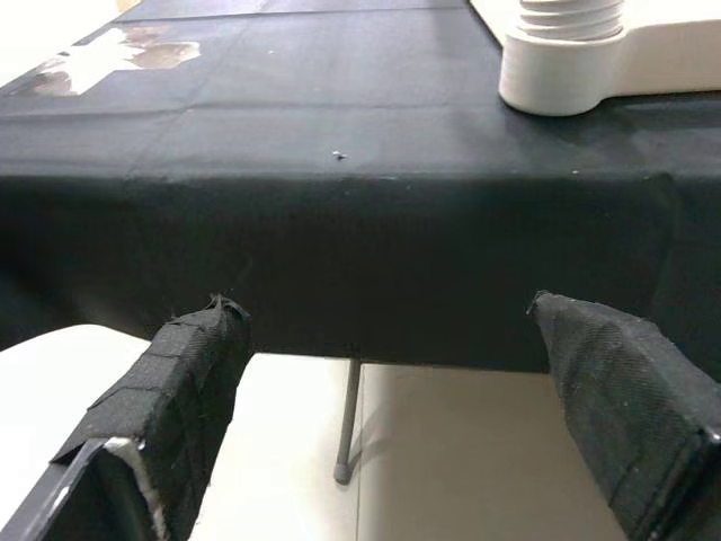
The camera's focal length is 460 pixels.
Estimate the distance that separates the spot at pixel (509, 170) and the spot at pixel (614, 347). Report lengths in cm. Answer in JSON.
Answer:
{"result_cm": 14.5}
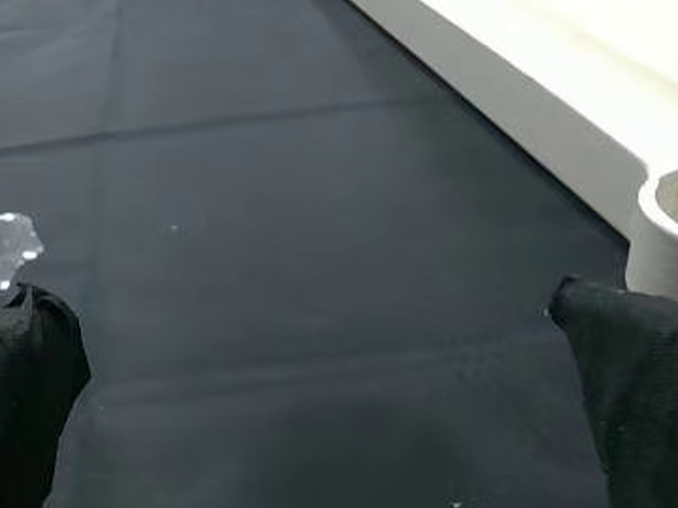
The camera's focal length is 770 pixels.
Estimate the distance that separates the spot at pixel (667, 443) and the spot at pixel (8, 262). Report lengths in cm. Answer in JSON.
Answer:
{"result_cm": 28.7}
